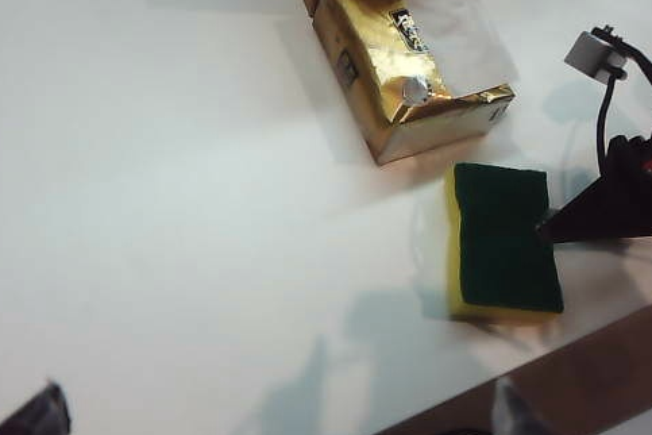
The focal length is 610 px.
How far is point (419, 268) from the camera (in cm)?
43.0
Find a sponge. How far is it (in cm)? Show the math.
Position in the image: (502, 281)
Edges: (503, 167), (505, 321)
Size in pixels = sqrt((505 - 503)**2 + (321 - 167)**2) = 154 px
Actual size ~ 10.7 cm
Depth = focal length * actual size / size in pixels = 610 * 10.7 / 154 = 42.4 cm
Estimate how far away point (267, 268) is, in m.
0.413
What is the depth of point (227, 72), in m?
0.477
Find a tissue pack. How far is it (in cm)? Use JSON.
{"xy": [405, 110], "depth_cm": 41.9}
